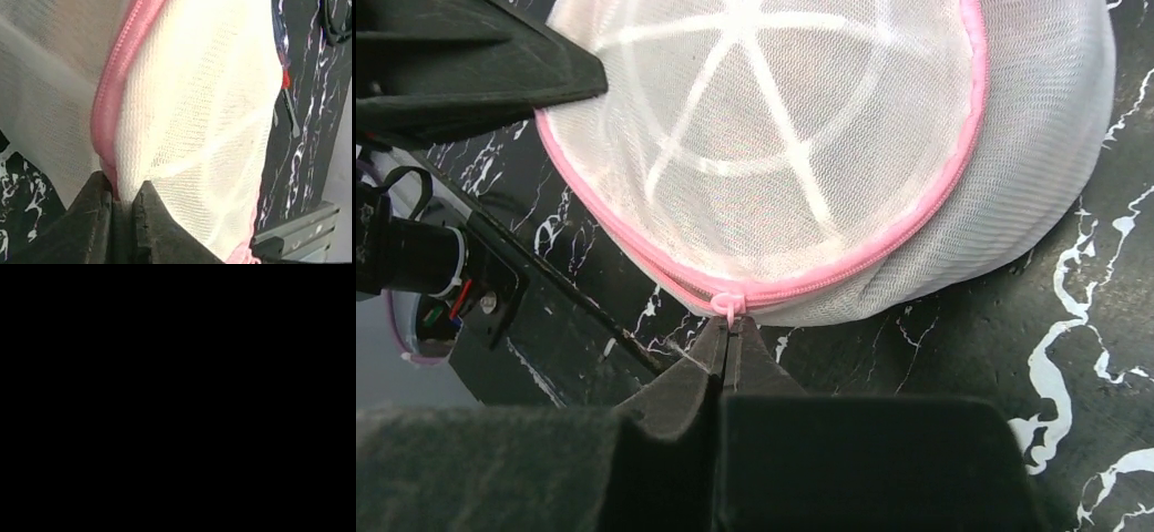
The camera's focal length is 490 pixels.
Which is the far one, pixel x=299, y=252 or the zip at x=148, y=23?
Pixel x=299, y=252.
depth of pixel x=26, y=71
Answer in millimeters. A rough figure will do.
Approximately 157 millimetres.
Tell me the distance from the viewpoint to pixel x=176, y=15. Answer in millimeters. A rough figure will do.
Approximately 127 millimetres.
